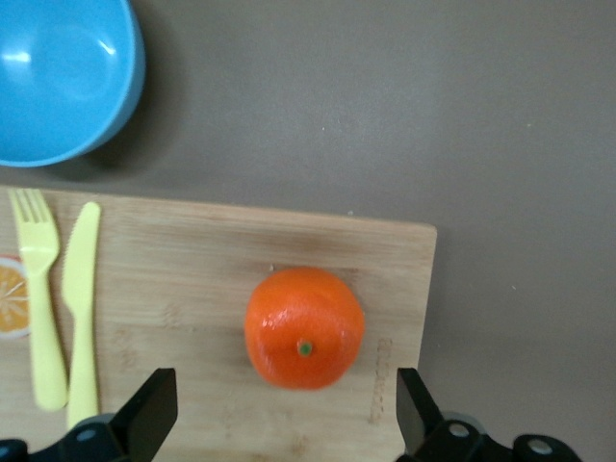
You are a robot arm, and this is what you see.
Is the target, the yellow fork seen at [37, 289], left or right of where the fingers are?

left

In the wrist camera image, what side-to-side and up-down translation aligns the tool tip with the yellow knife seen at [83, 299]? A rough figure will do.

left 15 centimetres, up 1 centimetre

How far forward must the end effector still travel before its fingertips come level with the orange seen at [305, 328]? A rough figure will do.

approximately 5 centimetres

How far in the gripper's pointing direction does the yellow fork seen at [37, 289] lie beyond the fingertips? A rough figure will do.

approximately 9 centimetres

